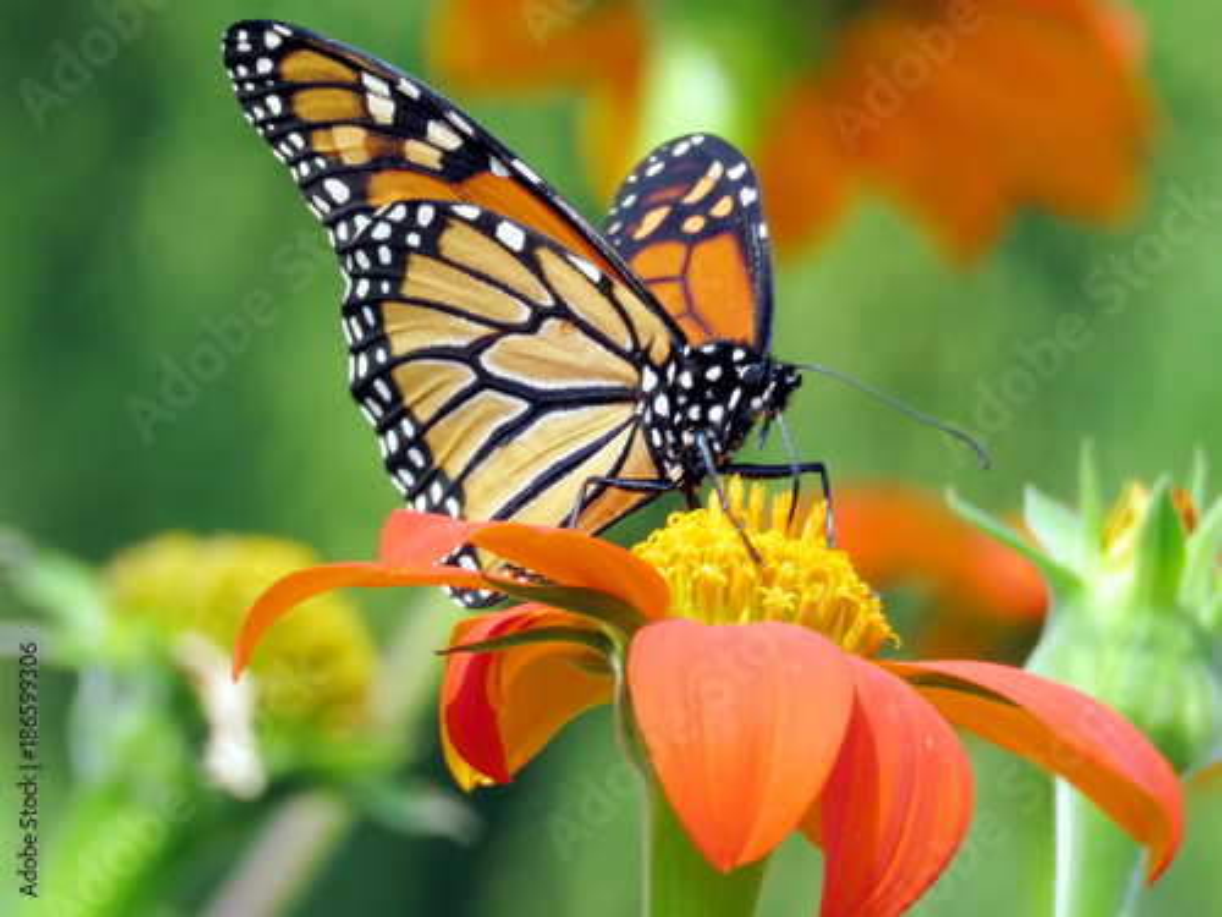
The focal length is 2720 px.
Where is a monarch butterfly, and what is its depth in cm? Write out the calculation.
Pixel: (521, 297)
Endpoints: (223, 47), (819, 468)
Size in the image = √((819 - 223)² + (468 - 47)²) = 730 px
True size ≈ 7.3 cm
Distance from the camera = focal length · true size / size in the image = 2720 · 7.3 / 730 = 27.2 cm
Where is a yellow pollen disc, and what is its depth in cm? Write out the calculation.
Pixel: (768, 580)
Endpoints: (653, 534), (898, 639)
Size in the image = √((898 - 653)² + (639 - 534)²) = 267 px
True size ≈ 2.2 cm
Distance from the camera = focal length · true size / size in the image = 2720 · 2.2 / 267 = 22.4 cm
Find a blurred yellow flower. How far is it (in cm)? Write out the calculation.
Pixel: (226, 597)
Endpoints: (130, 548), (367, 693)
Size in the image = √((367 - 130)² + (693 - 548)²) = 278 px
True size ≈ 3.0 cm
Distance from the camera = focal length · true size / size in the image = 2720 · 3.0 / 278 = 29.4 cm
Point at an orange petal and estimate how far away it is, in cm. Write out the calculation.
Pixel: (1064, 742)
Endpoints: (881, 663), (1181, 817)
Size in the image = √((1181 - 881)² + (817 - 663)²) = 337 px
True size ≈ 2.5 cm
Distance from the camera = focal length · true size / size in the image = 2720 · 2.5 / 337 = 20.2 cm
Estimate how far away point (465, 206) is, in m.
0.265
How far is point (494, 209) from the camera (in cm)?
27.1
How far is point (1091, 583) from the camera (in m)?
0.216
